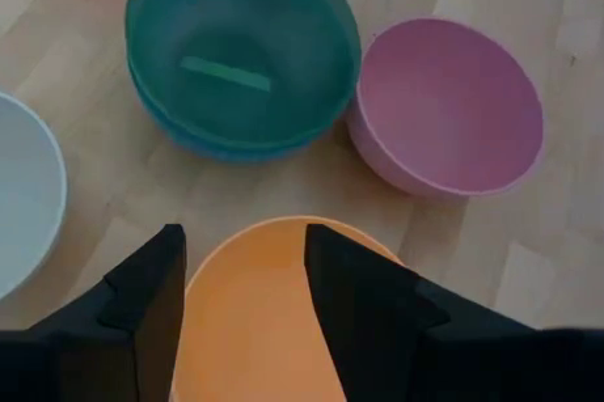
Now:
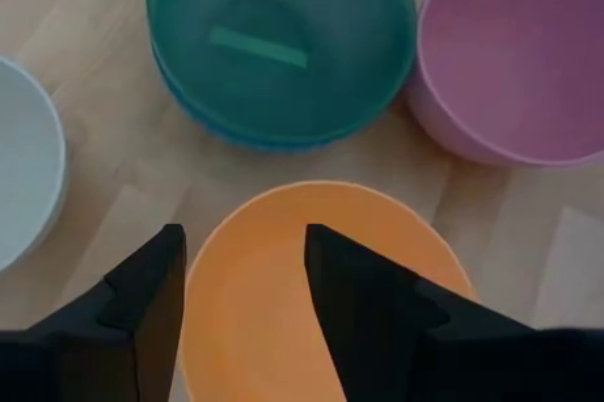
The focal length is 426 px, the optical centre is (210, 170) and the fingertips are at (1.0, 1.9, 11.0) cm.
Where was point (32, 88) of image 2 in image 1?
[33, 122]
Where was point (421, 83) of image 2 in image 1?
[361, 121]
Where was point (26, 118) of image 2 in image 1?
[27, 152]
